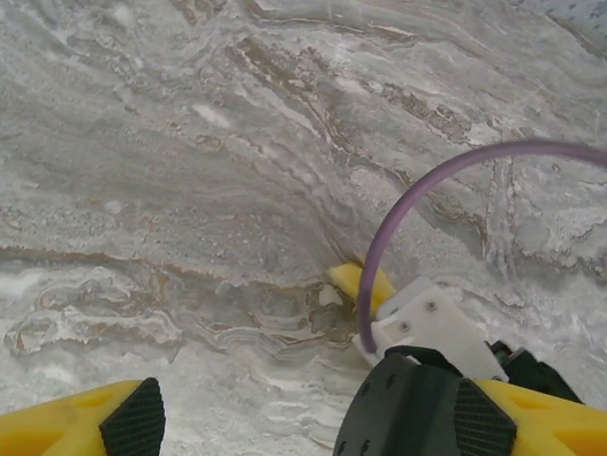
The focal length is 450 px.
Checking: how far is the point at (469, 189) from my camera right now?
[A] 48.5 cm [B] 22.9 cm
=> A
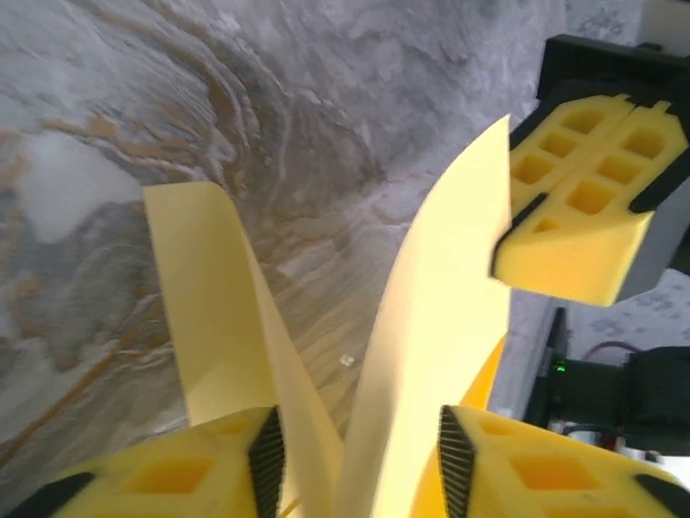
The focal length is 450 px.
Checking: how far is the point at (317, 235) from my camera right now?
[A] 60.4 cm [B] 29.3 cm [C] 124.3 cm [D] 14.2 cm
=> D
